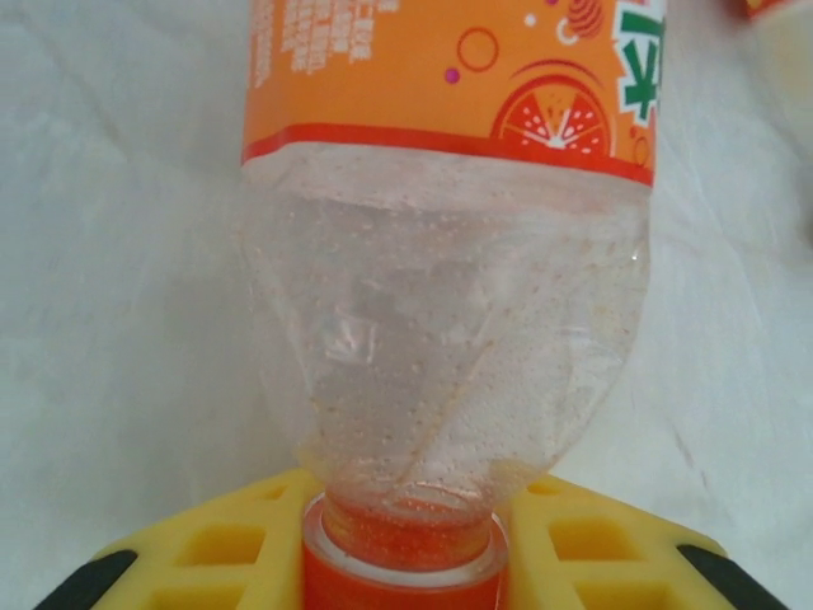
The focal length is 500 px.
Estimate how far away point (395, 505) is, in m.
0.07
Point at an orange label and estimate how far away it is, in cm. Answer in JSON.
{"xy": [537, 81], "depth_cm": 6.0}
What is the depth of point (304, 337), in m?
0.07
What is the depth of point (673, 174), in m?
0.13
